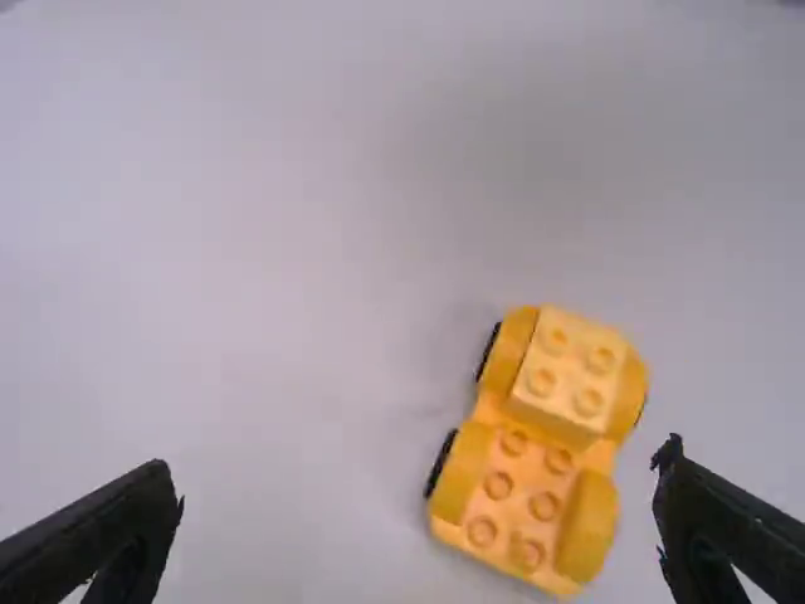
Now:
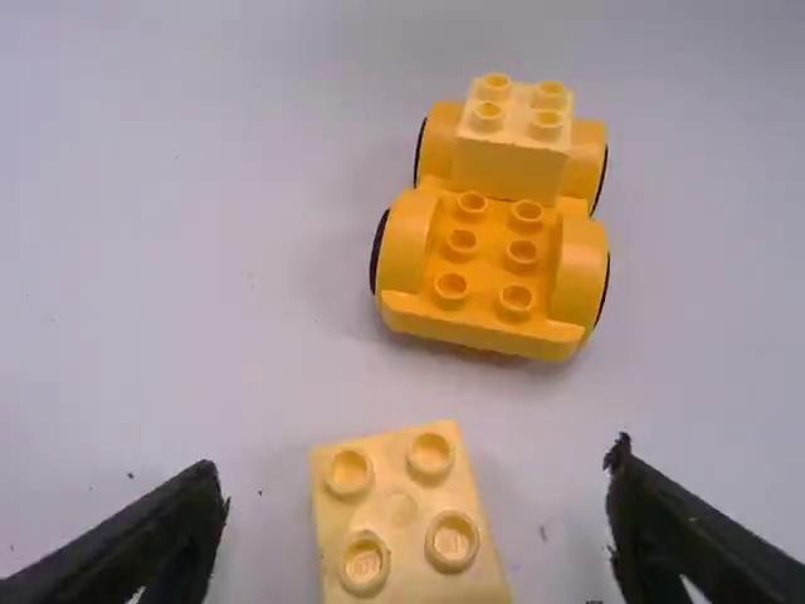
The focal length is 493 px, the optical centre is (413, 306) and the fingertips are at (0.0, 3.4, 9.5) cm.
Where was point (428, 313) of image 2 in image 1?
[462, 546]
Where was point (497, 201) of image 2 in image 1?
[538, 443]
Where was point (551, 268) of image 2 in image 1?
[567, 524]
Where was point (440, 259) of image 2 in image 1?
[481, 495]
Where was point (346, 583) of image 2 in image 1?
out of view
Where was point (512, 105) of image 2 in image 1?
[567, 366]
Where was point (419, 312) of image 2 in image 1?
[456, 544]
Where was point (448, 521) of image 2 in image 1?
out of view
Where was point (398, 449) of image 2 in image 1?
out of view
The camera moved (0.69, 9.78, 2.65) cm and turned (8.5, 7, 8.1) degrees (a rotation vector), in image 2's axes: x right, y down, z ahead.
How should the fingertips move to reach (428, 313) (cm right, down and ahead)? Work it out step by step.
Match in image 1: (462, 546)
Lens distortion: small
Corrected for the turn = (462, 546) rotated by (-8.5, -7, -8.1) degrees = (445, 635)
Parallax in y = 635 − 313 = 322 px
Pixels from centre = 635 − 306 = 329 px
Depth = (focal length × move down − pixels from centre × move ahead) / parallax = (493 × 9.78 − 329 × 2.65) / 322 = (4821.54 − 871.85) / 322 = 3949.69 / 322 = 12.3 cm
Right of the camera = (x − centre x) × depth / focal length = (428 − 413) × 12.3 / 493 = 0.4 cm
Down from the camera = (y − centre y) × depth / focal length = (313 − 306) × 12.3 / 493 = 0.2 cm
Offset = (right, down, depth) − fingertips = (0.4, 0.2, 12.3) − (0.0, 3.4, 9.5) = (0.4, -3.2, 2.8) cm
If I closed now, would that point be between the fingertips? no
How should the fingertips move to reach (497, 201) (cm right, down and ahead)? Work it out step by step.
Match in image 1: (538, 443)
Lens distortion: small
Corrected for the turn = (538, 443) rotated by (-8.5, -7, -8.1) degrees = (504, 505)
Parallax in y = 505 − 201 = 304 px
Pixels from centre = 505 − 306 = 199 px
Depth = (focal length × move down − pixels from centre × move ahead) / parallax = (493 × 9.78 − 199 × 2.65) / 304 = (4821.54 − 527.35) / 304 = 4294.19 / 304 = 14.1 cm
Right of the camera = (x − centre x) × depth / focal length = (497 − 413) × 14.1 / 493 = 2.4 cm
Down from the camera = (y − centre y) × depth / focal length = (201 − 306) × 14.1 / 493 = -3.0 cm
Offset = (right, down, depth) − fingertips = (2.4, -3.0, 14.1) − (0.0, 3.4, 9.5) = (2.4, -6.4, 4.6) cm
If I closed now, would that point be between the fingertips? no
